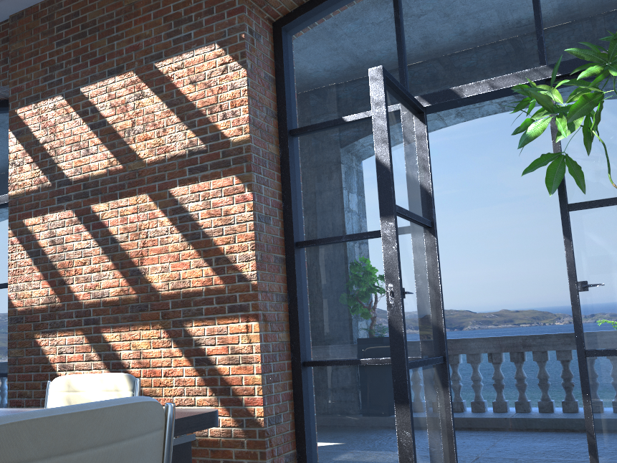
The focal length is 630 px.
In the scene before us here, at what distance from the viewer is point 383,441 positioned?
4051 millimetres

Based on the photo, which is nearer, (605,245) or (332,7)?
(605,245)

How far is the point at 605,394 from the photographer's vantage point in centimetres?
352

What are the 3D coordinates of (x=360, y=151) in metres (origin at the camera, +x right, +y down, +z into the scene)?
(0.36, -0.55, 4.39)

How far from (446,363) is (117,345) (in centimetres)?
234

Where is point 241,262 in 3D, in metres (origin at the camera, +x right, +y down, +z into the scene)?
(-0.44, 0.20, 4.15)

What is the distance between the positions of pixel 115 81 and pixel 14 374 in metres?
2.48

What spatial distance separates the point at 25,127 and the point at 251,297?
2702 mm

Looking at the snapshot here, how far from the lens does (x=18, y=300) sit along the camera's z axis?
5.10m

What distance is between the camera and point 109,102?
4.89 meters

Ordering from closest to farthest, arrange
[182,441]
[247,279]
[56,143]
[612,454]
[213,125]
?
1. [182,441]
2. [612,454]
3. [247,279]
4. [213,125]
5. [56,143]

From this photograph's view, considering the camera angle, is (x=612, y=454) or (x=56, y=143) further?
(x=56, y=143)

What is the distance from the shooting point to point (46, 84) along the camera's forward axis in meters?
5.25

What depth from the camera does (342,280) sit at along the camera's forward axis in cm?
433

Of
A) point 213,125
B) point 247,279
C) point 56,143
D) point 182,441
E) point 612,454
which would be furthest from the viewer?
point 56,143

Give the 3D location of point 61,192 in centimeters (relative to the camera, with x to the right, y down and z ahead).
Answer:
(-197, -31, 501)

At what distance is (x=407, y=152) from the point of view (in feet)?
12.5

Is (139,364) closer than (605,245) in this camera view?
No

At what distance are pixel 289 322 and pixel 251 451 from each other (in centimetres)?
90

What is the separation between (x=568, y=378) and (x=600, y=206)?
12.0 feet

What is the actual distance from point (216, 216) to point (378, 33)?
1.68m

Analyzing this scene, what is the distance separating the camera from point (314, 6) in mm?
4602

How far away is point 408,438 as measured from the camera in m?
3.14
